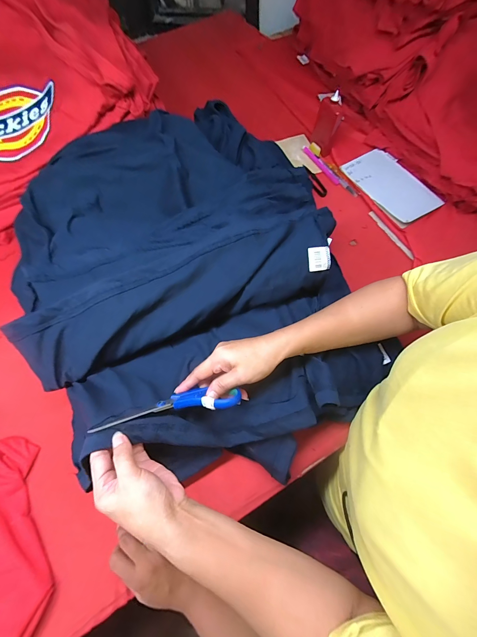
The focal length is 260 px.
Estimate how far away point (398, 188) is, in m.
0.582
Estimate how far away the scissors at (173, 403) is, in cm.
32.6
